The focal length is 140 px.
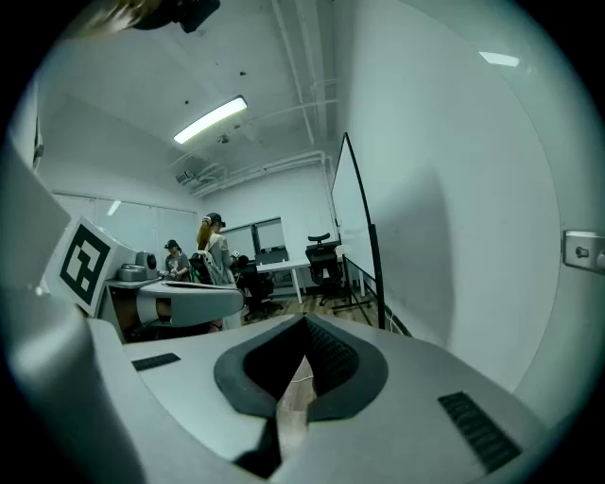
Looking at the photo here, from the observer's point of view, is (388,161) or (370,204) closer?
(388,161)

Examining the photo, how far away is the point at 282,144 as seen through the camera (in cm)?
310.0

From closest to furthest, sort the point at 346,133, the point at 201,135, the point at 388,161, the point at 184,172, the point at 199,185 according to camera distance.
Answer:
the point at 346,133
the point at 388,161
the point at 201,135
the point at 184,172
the point at 199,185

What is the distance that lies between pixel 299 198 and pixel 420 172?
256.7 centimetres

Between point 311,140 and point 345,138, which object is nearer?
point 345,138

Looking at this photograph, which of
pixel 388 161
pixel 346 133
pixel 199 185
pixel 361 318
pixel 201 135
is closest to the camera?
pixel 346 133

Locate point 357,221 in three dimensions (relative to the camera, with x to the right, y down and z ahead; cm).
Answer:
(36.2, -12.5, 91.8)

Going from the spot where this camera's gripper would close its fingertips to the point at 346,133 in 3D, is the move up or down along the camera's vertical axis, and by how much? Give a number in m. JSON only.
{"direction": "up", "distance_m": 0.703}

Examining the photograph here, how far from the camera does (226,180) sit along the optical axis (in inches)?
115.66

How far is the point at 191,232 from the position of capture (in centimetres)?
309.2

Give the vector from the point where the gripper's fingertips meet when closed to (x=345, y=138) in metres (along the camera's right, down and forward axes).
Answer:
(0.262, -0.676, 0.641)

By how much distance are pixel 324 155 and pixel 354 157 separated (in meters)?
2.359

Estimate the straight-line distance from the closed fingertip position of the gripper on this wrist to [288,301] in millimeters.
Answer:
2797

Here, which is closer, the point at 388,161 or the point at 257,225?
the point at 388,161

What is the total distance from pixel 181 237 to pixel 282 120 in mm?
3488

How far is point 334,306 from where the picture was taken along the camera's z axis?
2.124 m

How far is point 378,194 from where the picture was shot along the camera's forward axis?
1.426m

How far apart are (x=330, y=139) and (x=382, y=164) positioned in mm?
2543

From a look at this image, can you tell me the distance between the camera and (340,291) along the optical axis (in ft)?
8.293

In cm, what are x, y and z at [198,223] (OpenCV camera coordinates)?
(-282.2, -44.7, 329.7)

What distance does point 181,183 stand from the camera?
112.53 inches

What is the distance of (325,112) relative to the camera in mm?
2141

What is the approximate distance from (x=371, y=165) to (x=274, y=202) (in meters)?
2.245

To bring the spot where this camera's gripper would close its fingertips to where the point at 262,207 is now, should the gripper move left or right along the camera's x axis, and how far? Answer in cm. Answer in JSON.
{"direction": "left", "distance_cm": 96.3}

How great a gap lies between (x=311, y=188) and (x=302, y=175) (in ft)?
1.286

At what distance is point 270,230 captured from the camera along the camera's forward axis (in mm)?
3279

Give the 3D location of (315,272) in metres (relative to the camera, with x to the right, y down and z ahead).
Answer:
(0.193, 0.547, 2.363)
